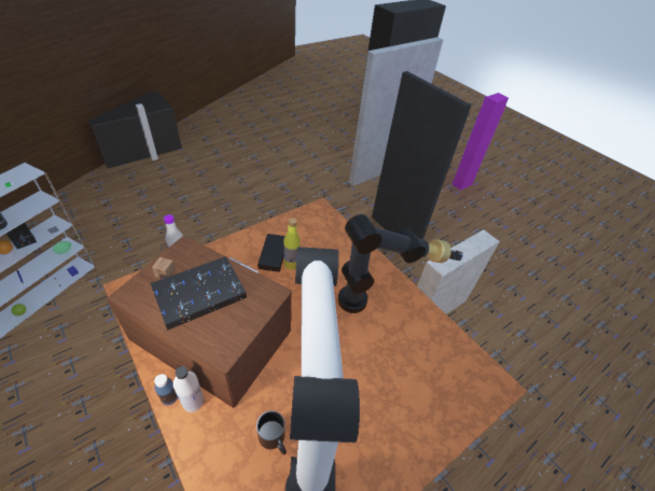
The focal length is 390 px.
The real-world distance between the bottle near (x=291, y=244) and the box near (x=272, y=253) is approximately 14.2 centimeters.
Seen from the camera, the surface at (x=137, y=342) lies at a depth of 121.9 centimeters.
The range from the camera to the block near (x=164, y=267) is 113.1 centimeters.
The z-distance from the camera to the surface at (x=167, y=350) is 109.9 centimeters.
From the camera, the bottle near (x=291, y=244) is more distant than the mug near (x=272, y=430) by 31.8 centimeters.
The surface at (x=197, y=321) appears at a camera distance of 106.5 centimeters.
